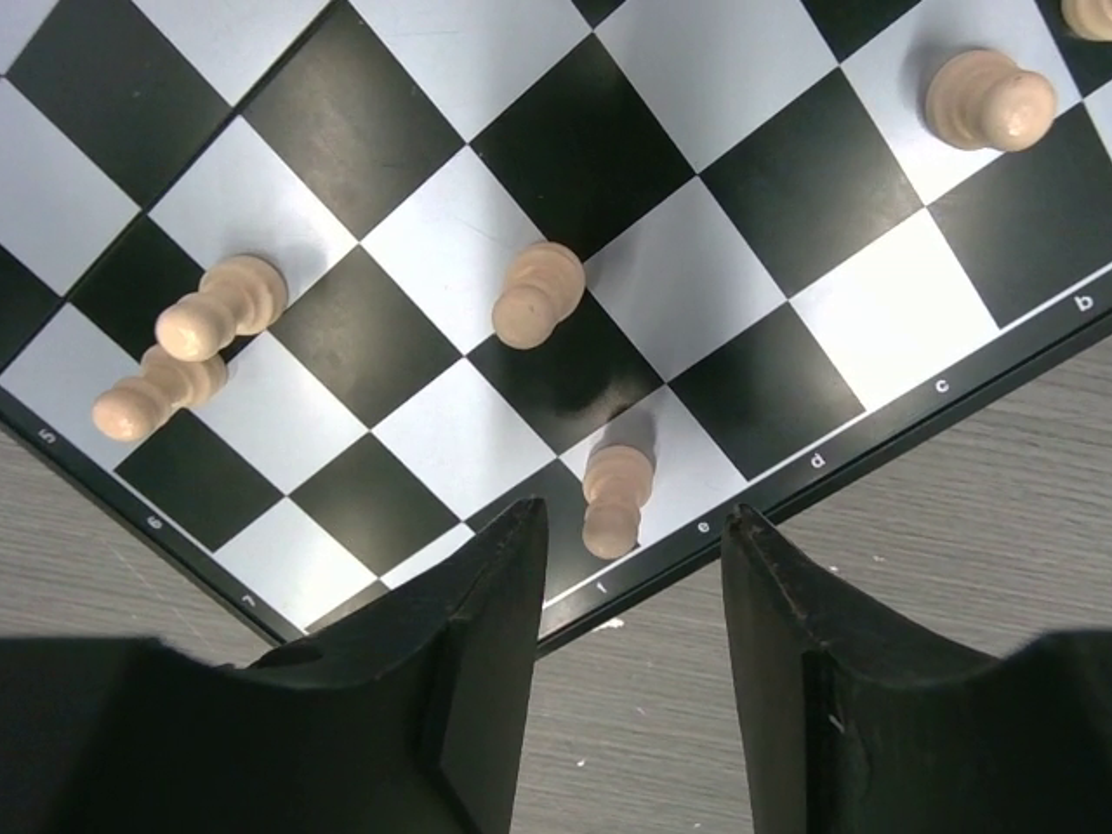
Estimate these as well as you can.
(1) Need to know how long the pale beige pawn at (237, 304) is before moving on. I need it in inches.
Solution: 1.1
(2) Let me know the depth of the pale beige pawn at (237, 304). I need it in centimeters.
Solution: 14.9
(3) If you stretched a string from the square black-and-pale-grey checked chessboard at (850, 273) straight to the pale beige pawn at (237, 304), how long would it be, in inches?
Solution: 4.8
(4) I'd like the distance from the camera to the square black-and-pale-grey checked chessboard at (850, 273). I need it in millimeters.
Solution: 151
